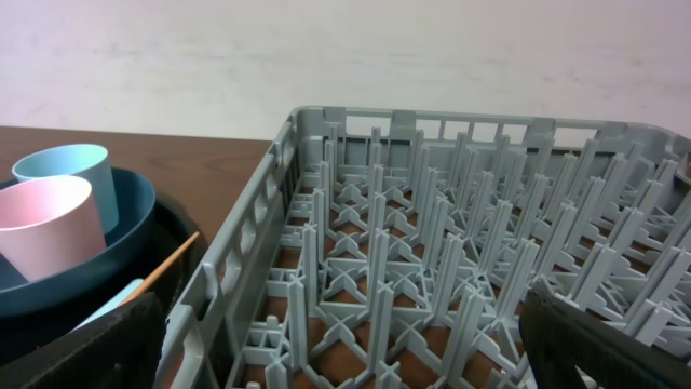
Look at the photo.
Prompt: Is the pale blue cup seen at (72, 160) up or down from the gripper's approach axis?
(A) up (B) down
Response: (B) down

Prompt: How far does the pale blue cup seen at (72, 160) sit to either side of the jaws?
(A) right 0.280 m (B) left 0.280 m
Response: (B) left 0.280 m

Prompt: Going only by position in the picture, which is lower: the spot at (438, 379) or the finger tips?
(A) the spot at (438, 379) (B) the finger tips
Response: (A) the spot at (438, 379)

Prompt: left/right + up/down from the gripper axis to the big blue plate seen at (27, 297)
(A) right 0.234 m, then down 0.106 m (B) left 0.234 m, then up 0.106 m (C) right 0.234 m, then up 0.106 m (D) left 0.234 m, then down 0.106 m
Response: (D) left 0.234 m, then down 0.106 m

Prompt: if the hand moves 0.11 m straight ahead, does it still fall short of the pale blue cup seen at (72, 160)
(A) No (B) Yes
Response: (B) Yes

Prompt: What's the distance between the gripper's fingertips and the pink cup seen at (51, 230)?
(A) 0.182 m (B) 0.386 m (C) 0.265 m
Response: (C) 0.265 m

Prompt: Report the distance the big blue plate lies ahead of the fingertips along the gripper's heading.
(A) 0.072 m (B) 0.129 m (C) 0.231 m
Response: (B) 0.129 m

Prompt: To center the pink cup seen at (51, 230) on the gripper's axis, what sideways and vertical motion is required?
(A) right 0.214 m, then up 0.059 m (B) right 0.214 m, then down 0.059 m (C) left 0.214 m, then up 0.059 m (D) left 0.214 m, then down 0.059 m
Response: (D) left 0.214 m, then down 0.059 m

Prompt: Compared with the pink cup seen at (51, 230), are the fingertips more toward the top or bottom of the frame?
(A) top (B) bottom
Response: (B) bottom

